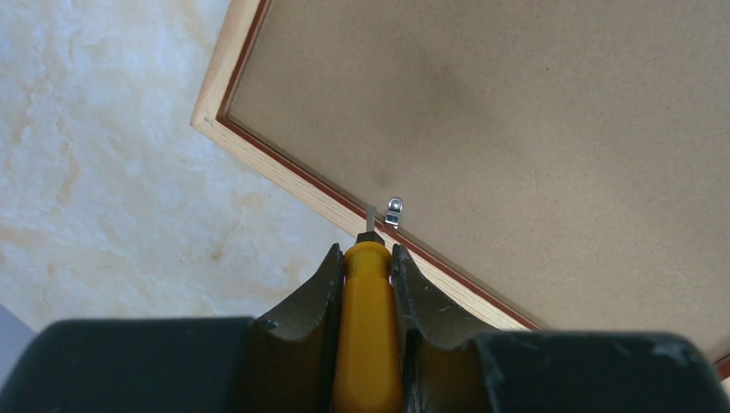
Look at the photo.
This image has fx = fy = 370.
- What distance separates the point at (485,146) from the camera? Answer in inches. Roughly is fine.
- 8 in
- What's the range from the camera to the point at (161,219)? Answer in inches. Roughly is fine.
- 11 in
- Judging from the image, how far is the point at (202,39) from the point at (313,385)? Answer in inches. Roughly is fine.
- 9 in
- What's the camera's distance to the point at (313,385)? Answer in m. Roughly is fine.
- 0.06 m
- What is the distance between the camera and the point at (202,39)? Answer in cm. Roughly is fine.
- 22 cm
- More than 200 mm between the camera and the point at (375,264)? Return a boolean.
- false
